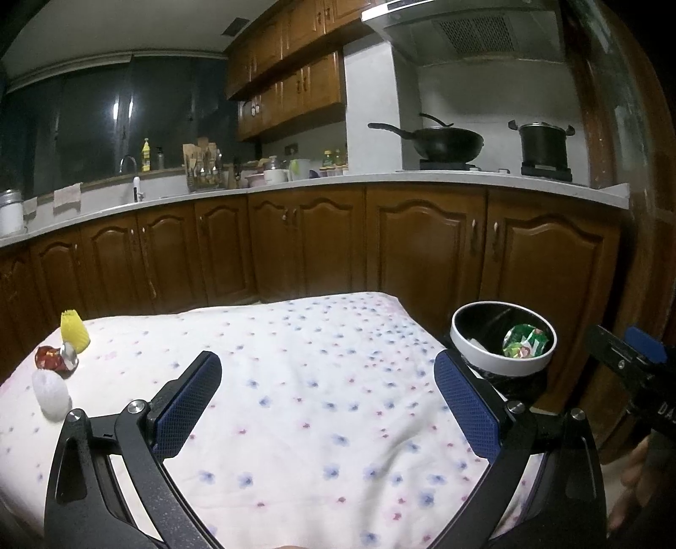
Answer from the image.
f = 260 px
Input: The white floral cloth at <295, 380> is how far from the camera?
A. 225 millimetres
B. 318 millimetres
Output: B
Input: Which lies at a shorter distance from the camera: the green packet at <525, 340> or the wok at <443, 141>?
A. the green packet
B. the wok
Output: A
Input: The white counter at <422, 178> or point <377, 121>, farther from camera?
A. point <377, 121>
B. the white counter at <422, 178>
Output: A
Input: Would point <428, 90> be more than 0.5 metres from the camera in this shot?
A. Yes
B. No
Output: A
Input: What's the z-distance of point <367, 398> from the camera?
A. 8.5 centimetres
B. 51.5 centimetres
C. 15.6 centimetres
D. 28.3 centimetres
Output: D
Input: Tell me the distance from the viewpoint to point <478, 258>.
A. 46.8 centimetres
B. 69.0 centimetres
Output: B
